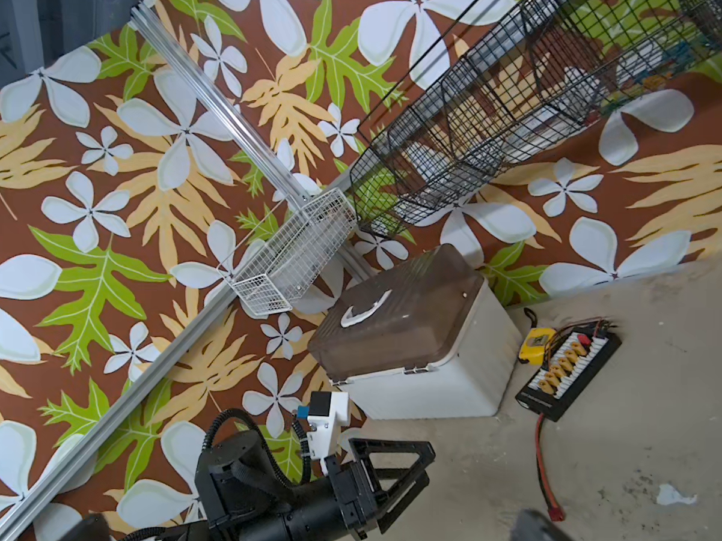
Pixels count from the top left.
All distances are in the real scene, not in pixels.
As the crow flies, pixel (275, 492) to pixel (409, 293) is 34.0 centimeters.
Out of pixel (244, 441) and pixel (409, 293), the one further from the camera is pixel (409, 293).
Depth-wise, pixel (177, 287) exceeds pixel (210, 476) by 41.3 centimeters.
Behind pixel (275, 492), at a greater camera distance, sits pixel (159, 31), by 48.4 centimeters.
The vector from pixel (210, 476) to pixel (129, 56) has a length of 83.7 centimeters.
